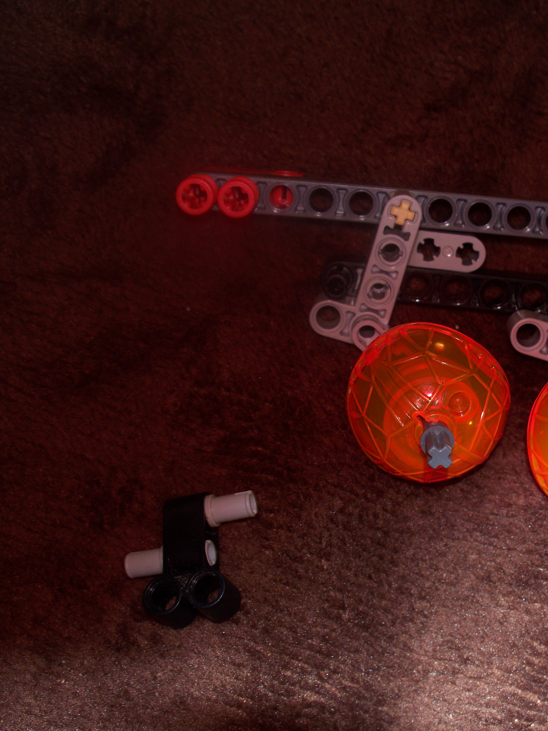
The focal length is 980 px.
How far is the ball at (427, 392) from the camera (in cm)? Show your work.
Edge pixels: (346, 402), (510, 402)
True span ≈ 3.1 cm
Span in the image = 510 - 346 = 164 px
Depth = focal length * true span / span in the image = 980 * 3.1 / 164 = 18.5 cm
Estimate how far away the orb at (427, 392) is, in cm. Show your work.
Edge pixels: (346, 402), (509, 402)
True span ≈ 3.1 cm
Span in the image = 509 - 346 = 163 px
Depth = focal length * true span / span in the image = 980 * 3.1 / 163 = 18.6 cm
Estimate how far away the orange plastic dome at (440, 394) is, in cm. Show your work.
Edge pixels: (346, 402), (510, 402)
True span ≈ 3.1 cm
Span in the image = 510 - 346 = 164 px
Depth = focal length * true span / span in the image = 980 * 3.1 / 164 = 18.5 cm
